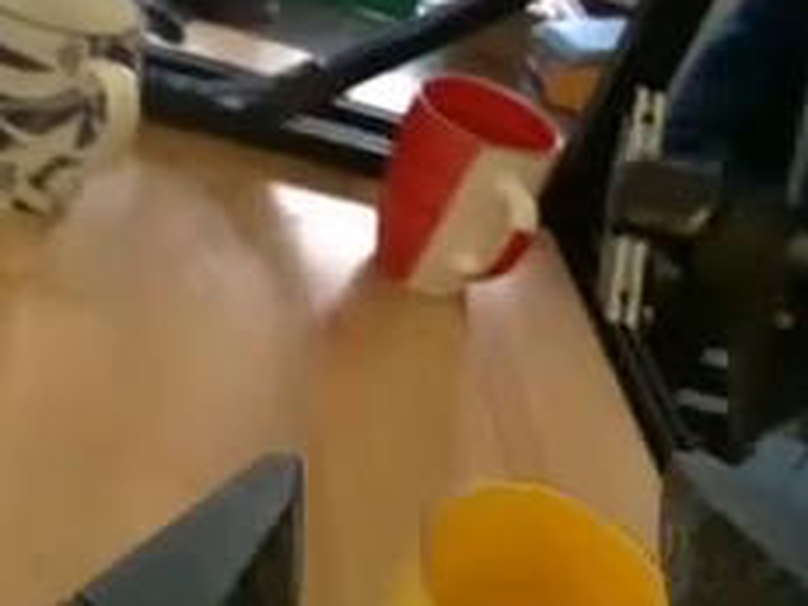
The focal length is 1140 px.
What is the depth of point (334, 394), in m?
0.548
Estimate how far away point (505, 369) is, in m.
0.621
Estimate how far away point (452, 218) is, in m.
0.610
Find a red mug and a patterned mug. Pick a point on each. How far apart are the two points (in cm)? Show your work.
Red mug: at (477, 141), depth ≈ 58.5 cm
Patterned mug: at (40, 78), depth ≈ 52.0 cm
Offset across the image ≈ 20.8 cm
Depth offset = 58.5 − 52.0 = 6.5 cm
Straight-line distance = √(offset across the image² + depth offset²) = √(20.8² + 6.5²) = 21.8 cm
